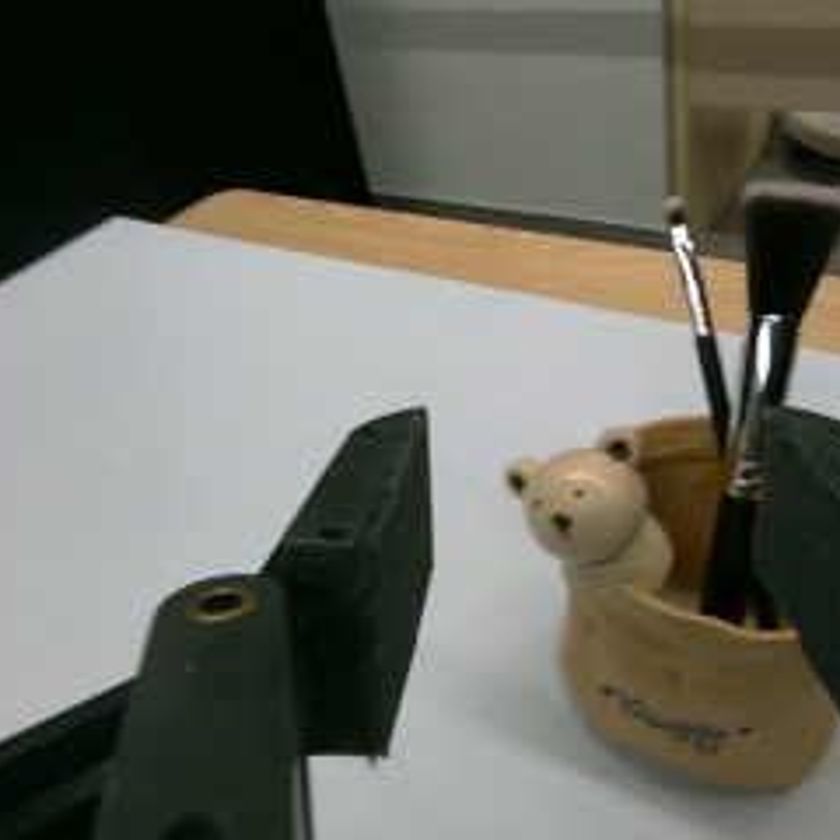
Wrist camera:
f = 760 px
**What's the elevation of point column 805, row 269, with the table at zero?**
Approximately 119mm

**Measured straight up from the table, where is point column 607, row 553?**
Approximately 86mm

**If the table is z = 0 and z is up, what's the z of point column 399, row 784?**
Approximately 0mm

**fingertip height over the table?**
Approximately 138mm

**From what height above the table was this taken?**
Approximately 217mm

